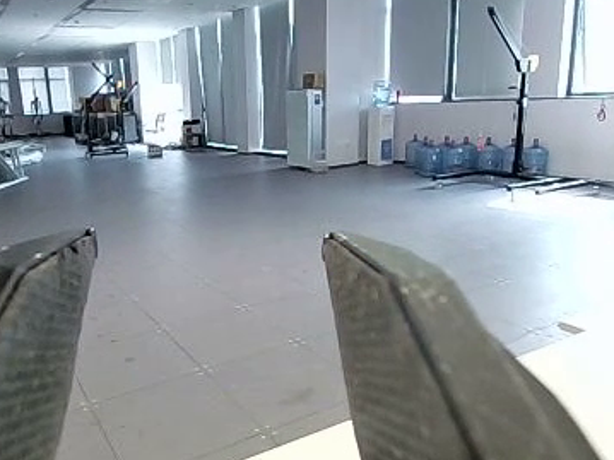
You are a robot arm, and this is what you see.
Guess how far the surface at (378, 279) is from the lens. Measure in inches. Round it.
Estimated at 3 inches.
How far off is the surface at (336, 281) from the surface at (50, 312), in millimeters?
Estimated: 48 millimeters.
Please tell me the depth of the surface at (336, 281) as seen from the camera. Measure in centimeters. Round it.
Its depth is about 9 centimeters.
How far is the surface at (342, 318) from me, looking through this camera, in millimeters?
Somewhere near 90 millimeters.
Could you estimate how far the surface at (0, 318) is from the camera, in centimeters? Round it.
Depth: 6 centimeters.
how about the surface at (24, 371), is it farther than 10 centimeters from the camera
No.
